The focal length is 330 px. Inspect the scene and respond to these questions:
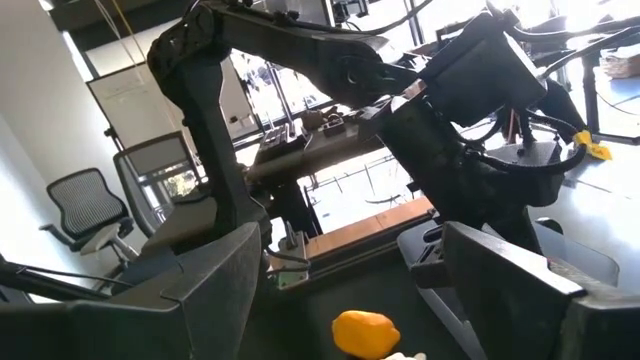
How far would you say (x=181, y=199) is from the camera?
115.3 cm

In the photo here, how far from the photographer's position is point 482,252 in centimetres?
8.2

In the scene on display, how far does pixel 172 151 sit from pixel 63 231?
1785 mm

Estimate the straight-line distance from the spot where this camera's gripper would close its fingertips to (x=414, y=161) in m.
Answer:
0.185

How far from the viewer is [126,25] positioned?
118.23 inches

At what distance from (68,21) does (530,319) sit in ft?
13.222

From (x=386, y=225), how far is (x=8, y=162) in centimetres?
359.8

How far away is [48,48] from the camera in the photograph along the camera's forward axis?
286.5cm

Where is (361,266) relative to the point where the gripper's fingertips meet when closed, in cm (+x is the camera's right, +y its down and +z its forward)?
(4.7, 11.9, 41.2)

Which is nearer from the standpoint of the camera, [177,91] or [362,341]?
[362,341]

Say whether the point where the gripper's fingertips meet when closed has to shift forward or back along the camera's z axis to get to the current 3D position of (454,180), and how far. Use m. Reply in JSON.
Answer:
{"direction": "forward", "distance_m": 0.160}

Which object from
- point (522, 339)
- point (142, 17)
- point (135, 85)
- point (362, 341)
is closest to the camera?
point (522, 339)

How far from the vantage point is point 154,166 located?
211.9cm

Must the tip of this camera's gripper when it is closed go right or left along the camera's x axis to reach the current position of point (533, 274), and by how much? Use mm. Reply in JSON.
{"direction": "right", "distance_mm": 33}

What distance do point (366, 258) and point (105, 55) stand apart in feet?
11.806

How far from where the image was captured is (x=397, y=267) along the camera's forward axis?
1.642ft

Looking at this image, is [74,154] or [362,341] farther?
[74,154]

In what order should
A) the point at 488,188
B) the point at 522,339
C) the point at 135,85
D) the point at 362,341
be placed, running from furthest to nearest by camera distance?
1. the point at 135,85
2. the point at 362,341
3. the point at 488,188
4. the point at 522,339

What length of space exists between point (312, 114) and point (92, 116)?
293.6 cm

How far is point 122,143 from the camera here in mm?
2790

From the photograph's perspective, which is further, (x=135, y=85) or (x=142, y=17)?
(x=142, y=17)

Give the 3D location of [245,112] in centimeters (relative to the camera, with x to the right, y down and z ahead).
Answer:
(-69.4, -59.1, 280.2)

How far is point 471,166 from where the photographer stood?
26.3 centimetres

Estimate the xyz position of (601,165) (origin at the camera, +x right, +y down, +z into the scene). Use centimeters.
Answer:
(187.0, -10.4, 217.7)

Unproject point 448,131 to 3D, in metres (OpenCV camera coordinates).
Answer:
(0.101, -0.040, 0.266)

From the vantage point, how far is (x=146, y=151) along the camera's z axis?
2069mm

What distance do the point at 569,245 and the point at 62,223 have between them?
3606mm
